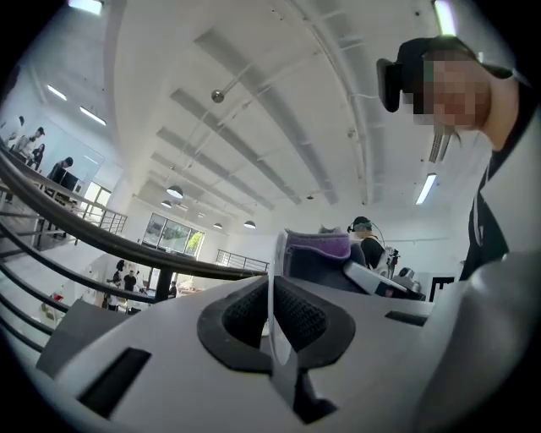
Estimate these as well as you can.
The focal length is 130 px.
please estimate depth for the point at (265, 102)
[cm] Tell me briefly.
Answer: Looks like 195 cm.
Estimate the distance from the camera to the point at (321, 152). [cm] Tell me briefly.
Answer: 288 cm or so.
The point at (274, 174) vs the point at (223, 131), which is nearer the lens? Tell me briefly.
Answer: The point at (223, 131) is closer to the camera.
